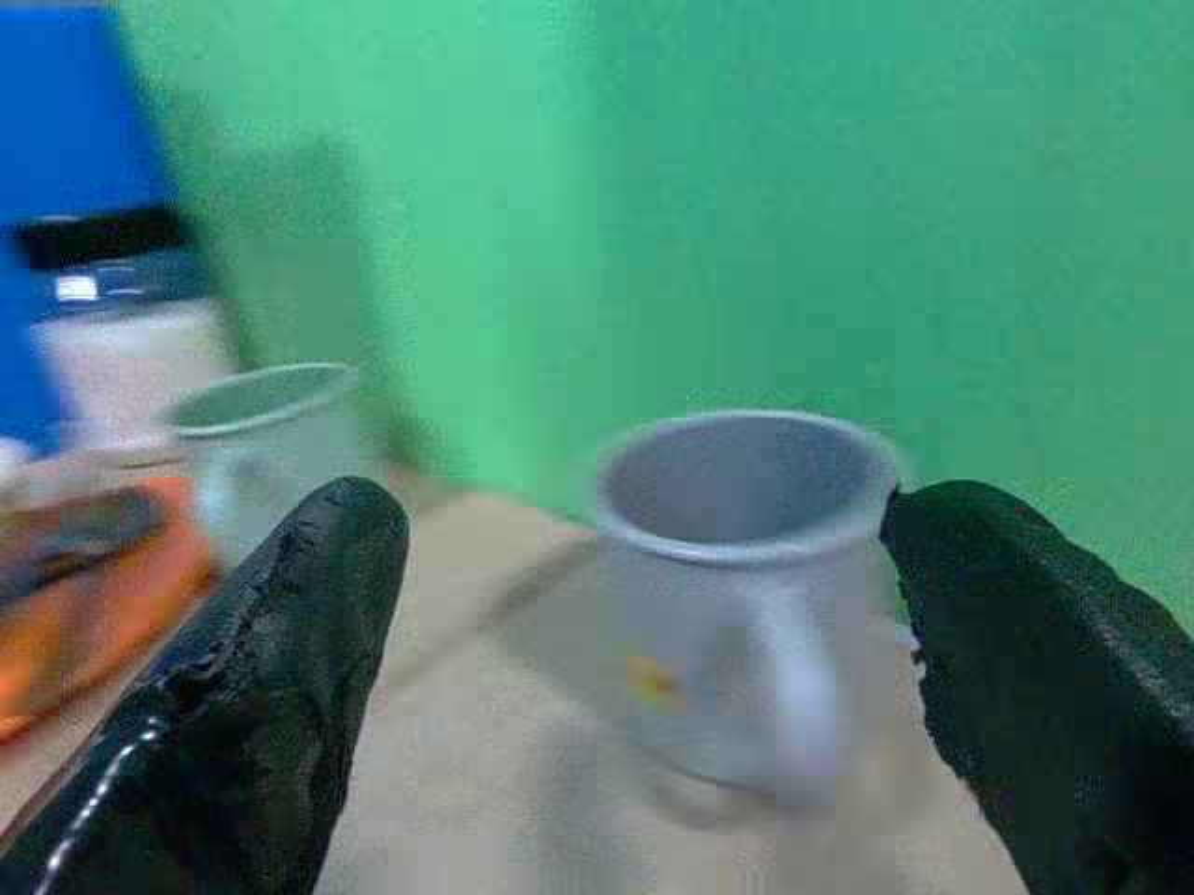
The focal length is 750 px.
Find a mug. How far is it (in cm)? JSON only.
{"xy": [780, 582], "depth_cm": 17.6}
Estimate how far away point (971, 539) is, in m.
0.083
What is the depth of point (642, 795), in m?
0.243
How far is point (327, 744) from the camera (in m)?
0.071
